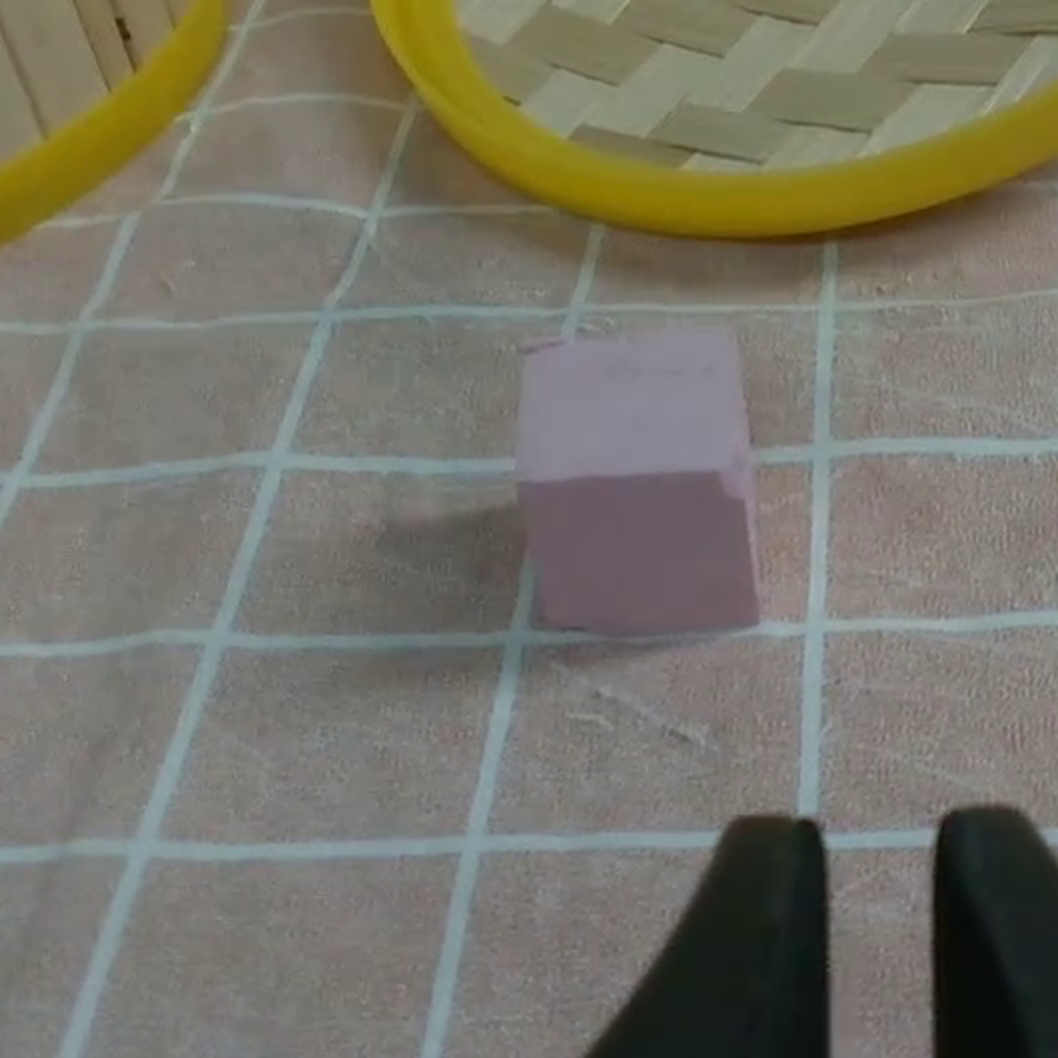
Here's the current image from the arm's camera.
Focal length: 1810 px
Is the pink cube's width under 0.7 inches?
Nope.
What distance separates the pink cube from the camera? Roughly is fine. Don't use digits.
Ten inches.
